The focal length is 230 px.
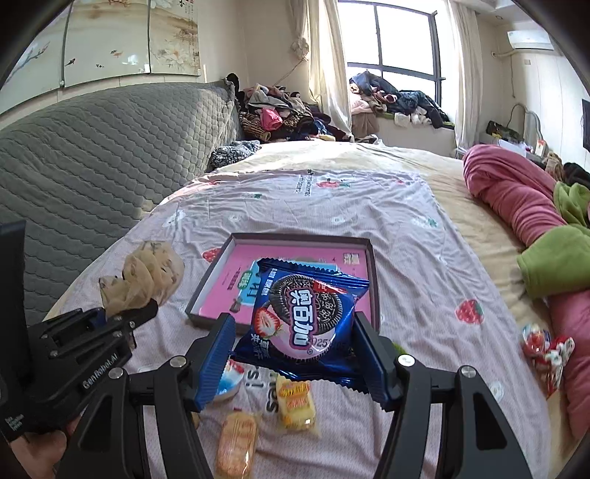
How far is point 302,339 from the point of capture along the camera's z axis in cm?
9.8

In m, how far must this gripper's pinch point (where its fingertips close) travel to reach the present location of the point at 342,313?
0.033

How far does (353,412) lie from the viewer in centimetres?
21.8

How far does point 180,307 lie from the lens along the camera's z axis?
379 millimetres

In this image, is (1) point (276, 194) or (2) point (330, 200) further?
(1) point (276, 194)

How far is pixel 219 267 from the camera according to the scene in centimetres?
44.7

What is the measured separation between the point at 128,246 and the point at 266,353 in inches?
24.88

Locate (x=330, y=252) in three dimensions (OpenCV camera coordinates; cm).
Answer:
(7.8, -1.0, 46.4)

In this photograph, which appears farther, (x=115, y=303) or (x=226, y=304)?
(x=226, y=304)

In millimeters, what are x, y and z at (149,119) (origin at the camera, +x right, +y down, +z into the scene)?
(-638, -611, 713)

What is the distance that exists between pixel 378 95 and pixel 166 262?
2.953m

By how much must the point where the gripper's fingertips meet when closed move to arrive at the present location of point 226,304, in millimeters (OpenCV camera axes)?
(-117, 46, 251)

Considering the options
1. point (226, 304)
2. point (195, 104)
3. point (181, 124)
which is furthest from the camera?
point (195, 104)

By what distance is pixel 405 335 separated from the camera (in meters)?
0.298

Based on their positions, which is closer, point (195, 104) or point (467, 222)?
point (467, 222)

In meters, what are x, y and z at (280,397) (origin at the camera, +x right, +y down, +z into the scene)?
(-0.014, 0.162, 0.227)

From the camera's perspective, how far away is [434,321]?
307 millimetres

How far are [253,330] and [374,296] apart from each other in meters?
0.292

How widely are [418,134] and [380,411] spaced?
2931 millimetres

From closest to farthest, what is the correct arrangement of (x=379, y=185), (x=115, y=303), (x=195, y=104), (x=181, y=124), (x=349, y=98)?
(x=115, y=303) < (x=379, y=185) < (x=181, y=124) < (x=195, y=104) < (x=349, y=98)

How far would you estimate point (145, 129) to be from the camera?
2.313ft

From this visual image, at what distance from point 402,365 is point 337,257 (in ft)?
1.283

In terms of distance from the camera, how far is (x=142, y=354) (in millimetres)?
289

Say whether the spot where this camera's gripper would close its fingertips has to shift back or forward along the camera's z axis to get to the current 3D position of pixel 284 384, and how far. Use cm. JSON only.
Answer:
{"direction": "forward", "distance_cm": 11.1}

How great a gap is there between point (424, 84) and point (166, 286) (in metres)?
3.791

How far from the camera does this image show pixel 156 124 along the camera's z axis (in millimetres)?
764

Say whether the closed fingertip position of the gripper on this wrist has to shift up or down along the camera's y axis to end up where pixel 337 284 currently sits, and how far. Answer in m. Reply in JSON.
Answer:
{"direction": "up", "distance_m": 0.022}
